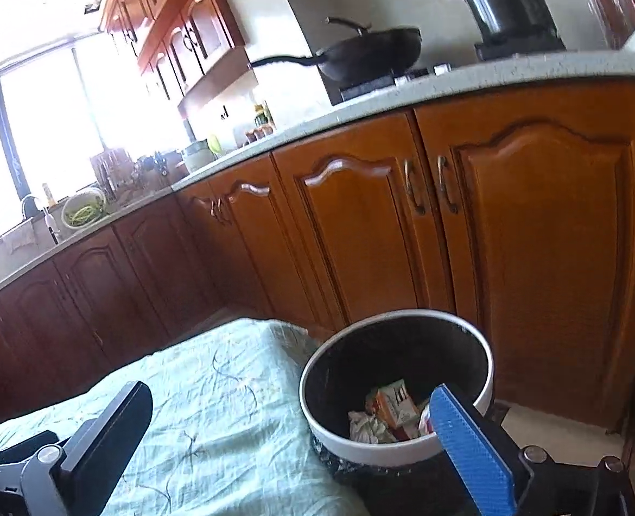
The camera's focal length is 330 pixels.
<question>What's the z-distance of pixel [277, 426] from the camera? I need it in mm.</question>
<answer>Approximately 324 mm.</answer>
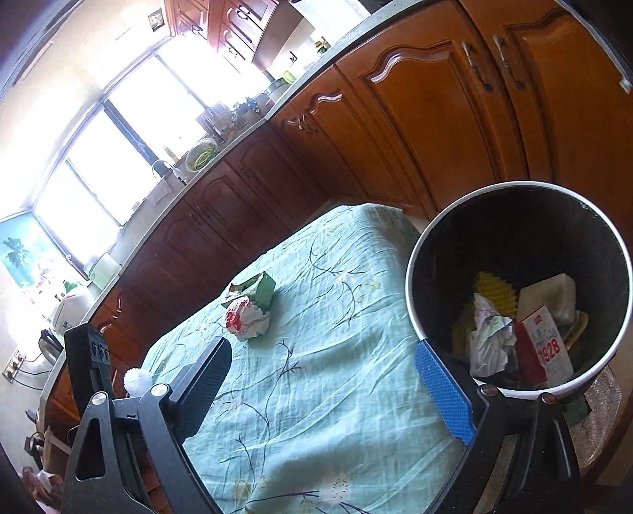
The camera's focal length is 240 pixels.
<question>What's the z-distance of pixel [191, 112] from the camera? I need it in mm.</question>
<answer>Approximately 1579 mm.</answer>
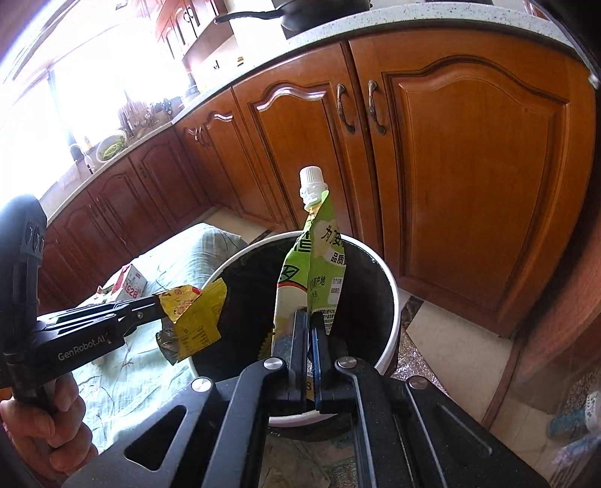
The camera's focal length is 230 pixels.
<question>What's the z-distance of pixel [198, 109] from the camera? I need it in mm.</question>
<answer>Approximately 812 mm.</answer>
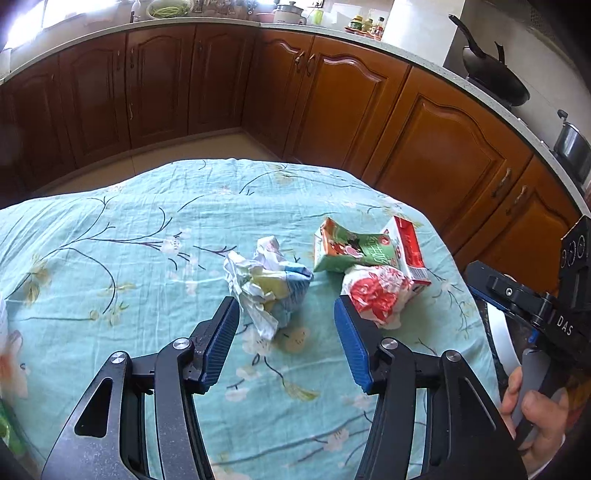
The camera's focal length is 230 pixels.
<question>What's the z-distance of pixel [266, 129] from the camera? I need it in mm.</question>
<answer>Approximately 1158 mm.</answer>
